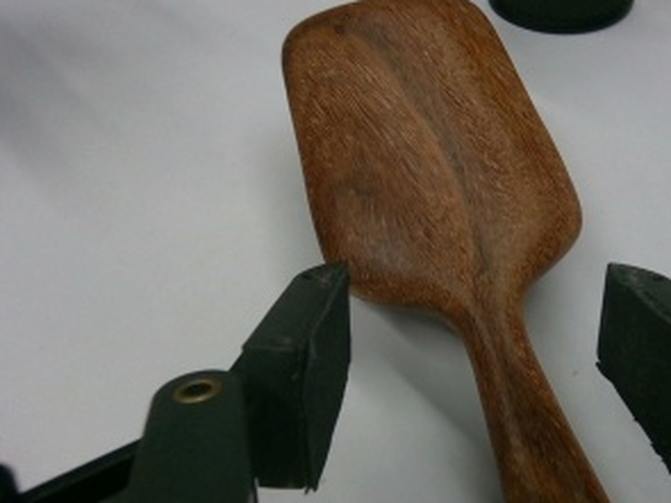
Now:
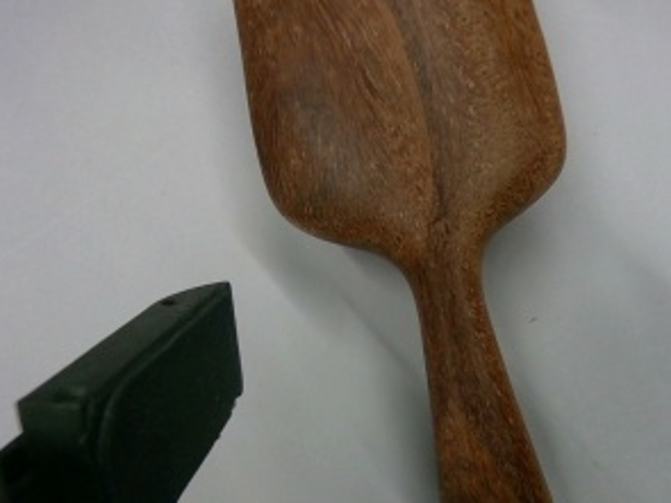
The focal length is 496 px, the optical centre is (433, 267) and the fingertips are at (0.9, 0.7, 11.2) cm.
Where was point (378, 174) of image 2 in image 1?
[426, 239]
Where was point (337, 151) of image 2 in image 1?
[388, 225]
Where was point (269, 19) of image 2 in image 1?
[325, 132]
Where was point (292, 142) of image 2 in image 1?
[348, 222]
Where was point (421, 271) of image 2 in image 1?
[471, 319]
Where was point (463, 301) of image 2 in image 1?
[512, 343]
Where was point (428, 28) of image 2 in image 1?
[455, 128]
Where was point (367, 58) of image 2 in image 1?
[408, 152]
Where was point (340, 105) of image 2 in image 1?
[388, 189]
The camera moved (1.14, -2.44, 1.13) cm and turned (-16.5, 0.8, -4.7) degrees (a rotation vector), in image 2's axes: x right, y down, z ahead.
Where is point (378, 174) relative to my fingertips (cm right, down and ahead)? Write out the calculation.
In image 1: (426, 239)
Lens distortion: small
Corrected for the turn = (426, 239) rotated by (16.5, -0.8, 4.7) degrees = (427, 88)
Parallax in y = 88 - 174 = -86 px
Pixels from centre = 88 - 267 = -179 px
Depth = (focal length * move down - pixels from centre * move ahead) / parallax = (496 * (-2.44) - (-179) * 1.13) / (-86) = (-1210.24 - (-202.27)) / (-86) = -1007.97 / (-86) = 11.7 cm
Right of the camera = (x - centre x) * depth / focal length = (378 - 433) * 11.7 / 496 = -1.3 cm
Down from the camera = (y - centre y) * depth / focal length = (174 - 267) * 11.7 / 496 = -2.2 cm
From the fingertips = (right, down, depth) - fingertips = (-1.3, -2.2, 11.7) - (0.9, 0.7, 11.2) = (-2.2, -2.9, 0.5) cm
Between the fingers? no
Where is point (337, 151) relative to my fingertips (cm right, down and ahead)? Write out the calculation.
In image 1: (388, 225)
Lens distortion: small
Corrected for the turn = (388, 225) rotated by (16.5, -0.8, 4.7) degrees = (388, 69)
Parallax in y = 69 - 151 = -82 px
Pixels from centre = 69 - 267 = -198 px
Depth = (focal length * move down - pixels from centre * move ahead) / parallax = (496 * (-2.44) - (-198) * 1.13) / (-82) = (-1210.24 - (-223.74)) / (-82) = -986.5 / (-82) = 12.0 cm
Right of the camera = (x - centre x) * depth / focal length = (337 - 433) * 12.0 / 496 = -2.3 cm
Down from the camera = (y - centre y) * depth / focal length = (151 - 267) * 12.0 / 496 = -2.8 cm
From the fingertips = (right, down, depth) - fingertips = (-2.3, -2.8, 12.0) - (0.9, 0.7, 11.2) = (-3.2, -3.5, 0.8) cm
Between the fingers? no
